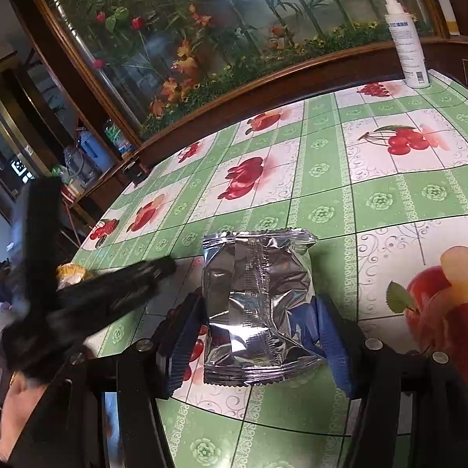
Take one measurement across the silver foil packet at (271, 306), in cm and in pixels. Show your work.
True size: about 5.0 cm
Opposite edges: (207, 310), (311, 304)
Apparent size = sqrt((311 - 207)^2 + (310 - 304)^2) = 104 px
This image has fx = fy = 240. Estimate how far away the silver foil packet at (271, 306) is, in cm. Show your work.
Depth = focal length * true size / apparent size = 240 * 5.0 / 104 = 11.5 cm
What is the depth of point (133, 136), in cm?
127.6
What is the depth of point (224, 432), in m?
0.111
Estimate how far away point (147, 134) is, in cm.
128.9
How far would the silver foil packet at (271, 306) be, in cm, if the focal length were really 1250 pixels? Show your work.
Depth = focal length * true size / apparent size = 1250 * 5.0 / 104 = 60.1 cm
